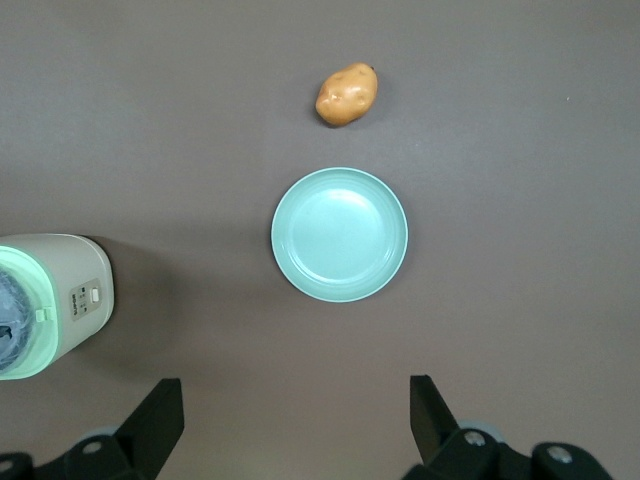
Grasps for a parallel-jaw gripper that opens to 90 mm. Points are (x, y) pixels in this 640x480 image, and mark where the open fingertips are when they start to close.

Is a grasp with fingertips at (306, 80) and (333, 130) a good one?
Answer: No

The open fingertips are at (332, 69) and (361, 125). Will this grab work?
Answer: Yes

